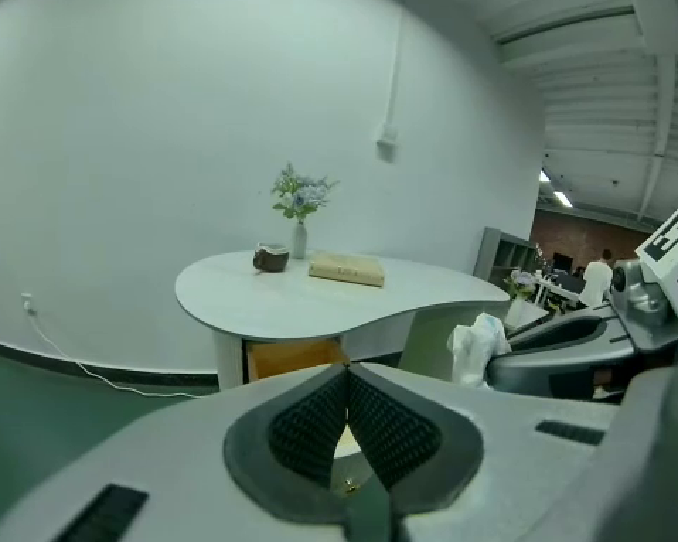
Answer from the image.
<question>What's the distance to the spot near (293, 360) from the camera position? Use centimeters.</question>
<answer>Approx. 54.2 centimeters.</answer>
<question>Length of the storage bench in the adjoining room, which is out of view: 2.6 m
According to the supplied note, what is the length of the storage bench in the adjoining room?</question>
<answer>2.6 m</answer>
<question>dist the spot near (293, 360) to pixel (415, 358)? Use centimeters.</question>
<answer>Approx. 67.9 centimeters.</answer>
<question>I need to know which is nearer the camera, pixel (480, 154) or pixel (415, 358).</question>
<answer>Pixel (415, 358).</answer>
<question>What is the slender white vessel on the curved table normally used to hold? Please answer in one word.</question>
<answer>Flowers</answer>
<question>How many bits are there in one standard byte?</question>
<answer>Eight bits</answer>
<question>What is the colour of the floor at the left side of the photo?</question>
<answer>The floor is green.</answer>
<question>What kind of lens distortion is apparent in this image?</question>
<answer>Wide-angle, fisheye-like distortion</answer>
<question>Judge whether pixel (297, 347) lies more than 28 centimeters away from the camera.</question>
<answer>Yes.</answer>
